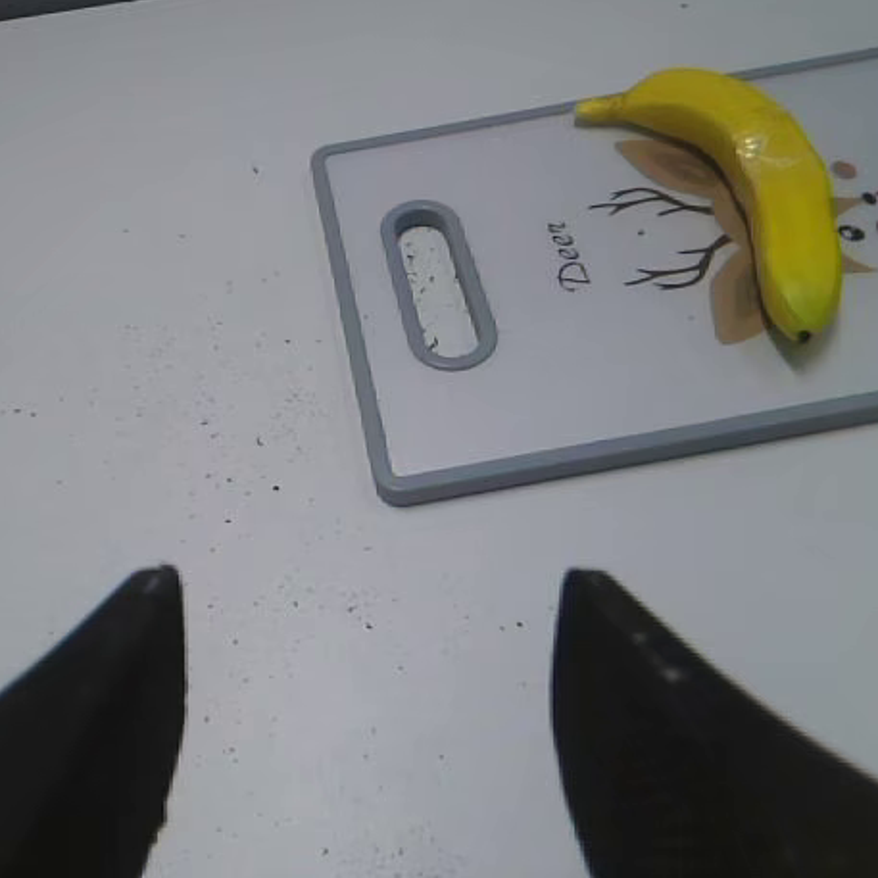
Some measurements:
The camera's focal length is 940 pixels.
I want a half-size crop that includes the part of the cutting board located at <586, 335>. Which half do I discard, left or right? left
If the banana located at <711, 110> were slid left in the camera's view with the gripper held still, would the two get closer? yes
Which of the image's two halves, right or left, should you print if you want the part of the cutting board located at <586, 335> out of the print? left
